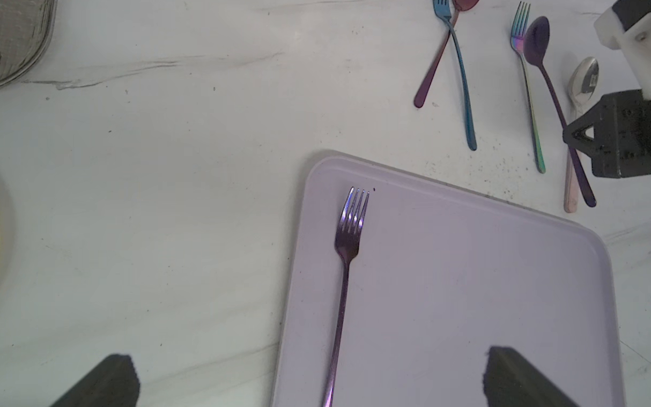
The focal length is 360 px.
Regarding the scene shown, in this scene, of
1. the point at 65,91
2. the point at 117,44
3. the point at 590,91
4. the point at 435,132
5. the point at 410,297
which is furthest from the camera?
the point at 590,91

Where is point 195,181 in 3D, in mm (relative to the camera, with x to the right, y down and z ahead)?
(-109, -18, 290)

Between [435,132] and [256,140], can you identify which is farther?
[435,132]

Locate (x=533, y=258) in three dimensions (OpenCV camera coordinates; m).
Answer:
(0.225, 0.053, 0.431)

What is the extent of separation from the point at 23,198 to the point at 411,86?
0.369 m

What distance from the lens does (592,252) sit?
1.557 ft

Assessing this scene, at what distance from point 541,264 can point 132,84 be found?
1.482ft

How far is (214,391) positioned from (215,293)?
0.065 metres

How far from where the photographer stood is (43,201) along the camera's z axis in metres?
0.243

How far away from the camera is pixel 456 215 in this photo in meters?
0.396

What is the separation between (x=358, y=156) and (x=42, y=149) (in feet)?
0.880

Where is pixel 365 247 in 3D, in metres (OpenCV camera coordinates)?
(0.035, 0.036, 0.346)

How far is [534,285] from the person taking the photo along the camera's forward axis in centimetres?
42.5

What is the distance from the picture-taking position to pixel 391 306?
34.8 centimetres

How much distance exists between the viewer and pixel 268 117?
32.4 centimetres

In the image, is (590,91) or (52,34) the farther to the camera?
(590,91)

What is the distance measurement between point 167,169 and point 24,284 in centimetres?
12.0

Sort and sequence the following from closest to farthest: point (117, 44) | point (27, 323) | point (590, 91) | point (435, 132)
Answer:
1. point (27, 323)
2. point (117, 44)
3. point (435, 132)
4. point (590, 91)

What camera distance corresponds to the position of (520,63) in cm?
48.0

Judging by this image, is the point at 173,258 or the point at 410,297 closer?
the point at 173,258

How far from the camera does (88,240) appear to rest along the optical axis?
25.2 cm

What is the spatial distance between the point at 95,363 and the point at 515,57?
544mm

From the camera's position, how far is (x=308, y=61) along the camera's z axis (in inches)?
13.80
